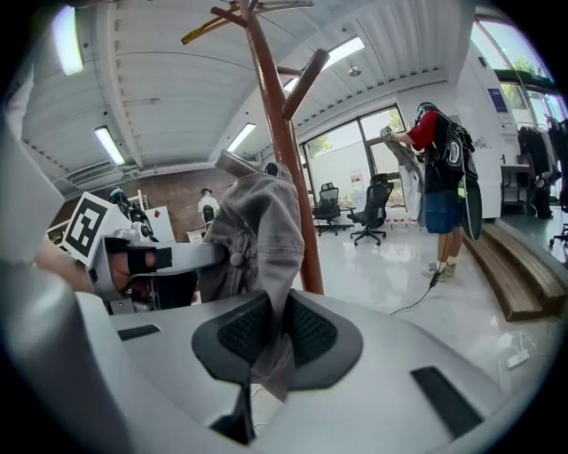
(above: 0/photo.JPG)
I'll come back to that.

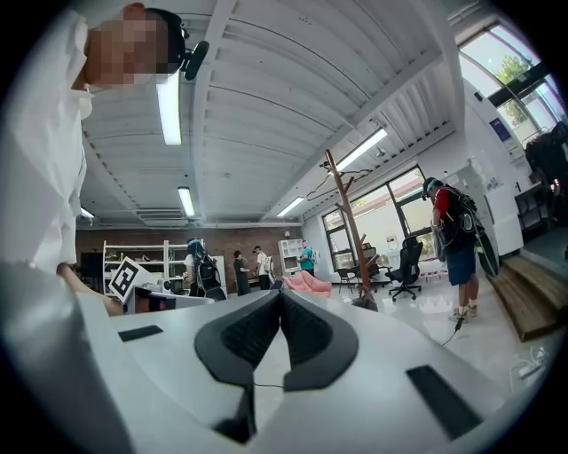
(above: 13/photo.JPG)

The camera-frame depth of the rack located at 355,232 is 0.6 meters.
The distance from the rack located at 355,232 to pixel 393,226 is 3.4 meters.
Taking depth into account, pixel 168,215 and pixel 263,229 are 3.1 meters apart.
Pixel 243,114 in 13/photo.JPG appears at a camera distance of 1.4 meters.
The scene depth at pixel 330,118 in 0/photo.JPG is 2.6 meters.
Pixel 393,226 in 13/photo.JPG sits 2.9 meters from the camera.
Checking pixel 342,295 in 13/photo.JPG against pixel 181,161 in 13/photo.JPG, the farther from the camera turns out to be pixel 342,295 in 13/photo.JPG.
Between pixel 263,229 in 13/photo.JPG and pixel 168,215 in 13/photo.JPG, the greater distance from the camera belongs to pixel 263,229 in 13/photo.JPG.
